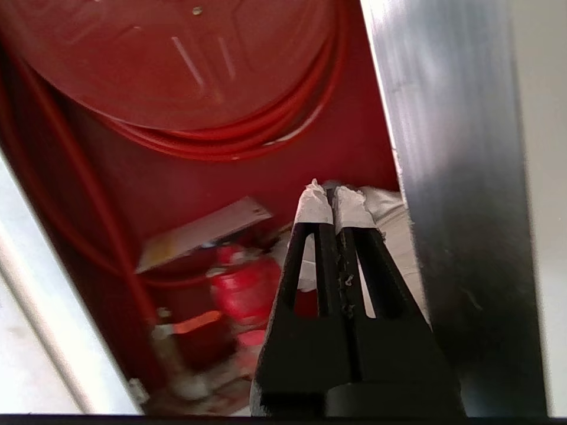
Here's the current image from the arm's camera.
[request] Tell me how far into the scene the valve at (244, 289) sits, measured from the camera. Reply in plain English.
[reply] The valve at (244, 289) appears at a camera distance of 56.7 centimetres.
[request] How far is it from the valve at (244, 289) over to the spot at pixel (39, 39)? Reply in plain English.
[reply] A straight line from the valve at (244, 289) to the spot at pixel (39, 39) would be 39.3 centimetres long.
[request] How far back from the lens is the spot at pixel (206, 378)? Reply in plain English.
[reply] The spot at pixel (206, 378) lies at roughly 62.8 centimetres from the camera.
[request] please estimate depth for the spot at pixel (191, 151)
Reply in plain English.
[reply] Relative to the camera, the spot at pixel (191, 151) sits at a depth of 53.8 centimetres.
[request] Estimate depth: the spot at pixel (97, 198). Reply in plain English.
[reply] The camera sees the spot at pixel (97, 198) at a depth of 53.8 centimetres.
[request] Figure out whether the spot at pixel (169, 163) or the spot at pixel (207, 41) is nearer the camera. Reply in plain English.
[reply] Of the spot at pixel (207, 41) and the spot at pixel (169, 163), the camera is closer to the spot at pixel (207, 41).
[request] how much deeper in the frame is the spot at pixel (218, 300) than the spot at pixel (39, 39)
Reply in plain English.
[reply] In this image, the spot at pixel (218, 300) is behind the spot at pixel (39, 39) by roughly 17.5 centimetres.
